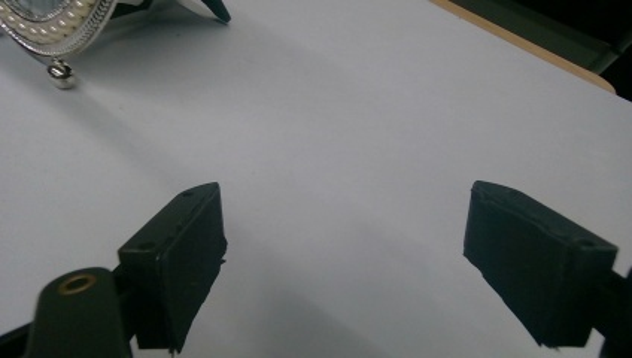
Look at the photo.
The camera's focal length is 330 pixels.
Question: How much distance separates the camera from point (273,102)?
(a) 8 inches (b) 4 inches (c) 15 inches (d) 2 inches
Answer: (a)

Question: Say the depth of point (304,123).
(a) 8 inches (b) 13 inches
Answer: (a)

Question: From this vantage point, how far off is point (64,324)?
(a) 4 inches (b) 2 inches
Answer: (b)

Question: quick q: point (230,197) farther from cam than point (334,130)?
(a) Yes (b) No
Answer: (b)

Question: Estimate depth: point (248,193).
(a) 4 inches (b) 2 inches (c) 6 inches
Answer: (c)

